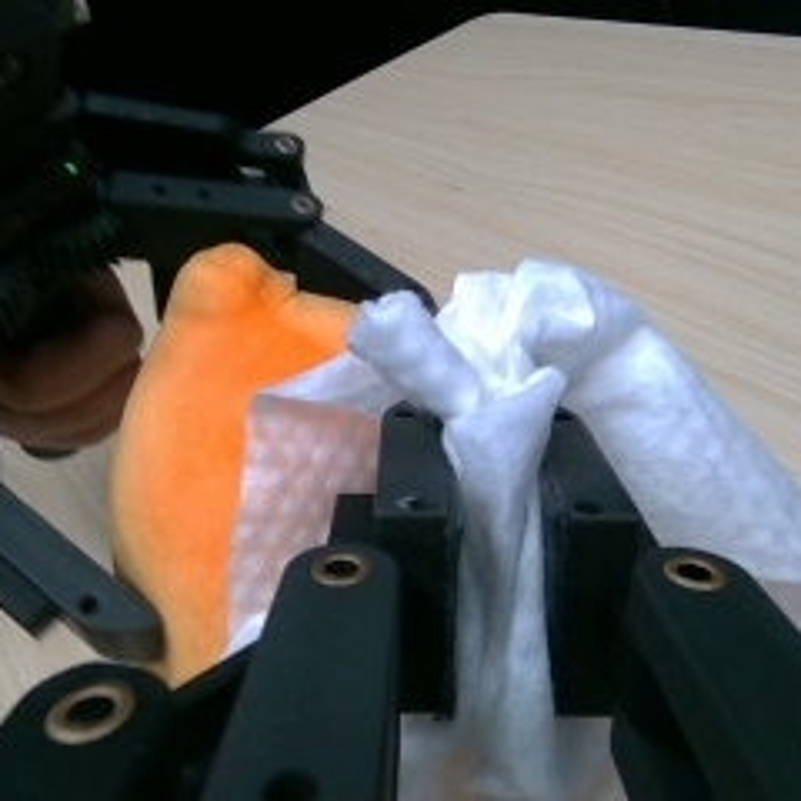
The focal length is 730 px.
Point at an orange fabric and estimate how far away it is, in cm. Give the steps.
Location: (248, 332)
Edge pixels: (147, 595), (276, 273)
Size in pixels = √((276 - 147)² + (595 - 273)²) = 347 px
Real size ≈ 6.6 cm
Distance = focal length × real size / size in pixels = 730 × 6.6 / 347 = 13.9 cm
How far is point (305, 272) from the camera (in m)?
0.18
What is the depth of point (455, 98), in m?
0.54
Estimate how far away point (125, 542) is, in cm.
12.1
